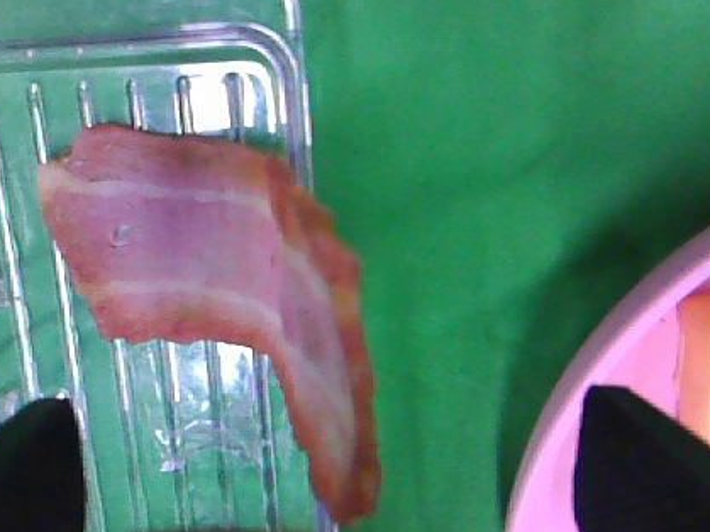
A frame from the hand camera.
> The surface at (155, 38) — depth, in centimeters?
17.9cm
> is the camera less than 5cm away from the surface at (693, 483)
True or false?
False
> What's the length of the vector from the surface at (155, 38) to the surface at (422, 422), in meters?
0.110m
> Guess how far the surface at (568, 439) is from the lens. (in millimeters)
191mm
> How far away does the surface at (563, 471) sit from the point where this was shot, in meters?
0.195m
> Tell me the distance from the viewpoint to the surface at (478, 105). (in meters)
0.185m
